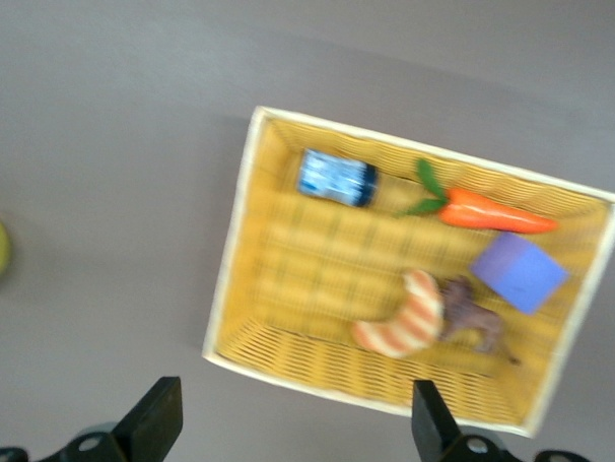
**Question:** Tell me how far the end effector's fingertips are from the toy carrot at pixel (465,208). Answer in cm. Leave out the unit.
**Answer:** 32.0

**Question:** How far must you still advance to be level with the yellow basket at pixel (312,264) (cm)? Leave out the unit.
**Answer:** 31.0

